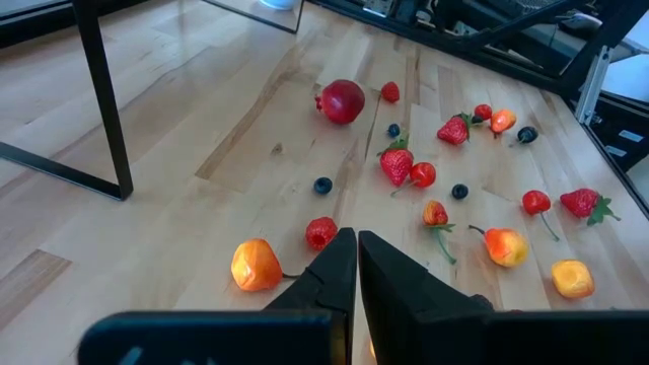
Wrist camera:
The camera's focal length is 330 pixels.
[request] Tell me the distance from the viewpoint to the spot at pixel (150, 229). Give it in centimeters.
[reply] 23.3 cm
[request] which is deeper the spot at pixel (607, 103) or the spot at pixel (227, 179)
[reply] The spot at pixel (607, 103)
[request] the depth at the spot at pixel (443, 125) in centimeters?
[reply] 45.2 cm
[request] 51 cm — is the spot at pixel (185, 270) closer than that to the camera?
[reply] Yes
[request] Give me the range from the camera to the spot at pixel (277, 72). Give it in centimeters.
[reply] 43.1 cm
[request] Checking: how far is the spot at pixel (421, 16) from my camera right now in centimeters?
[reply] 73.2 cm
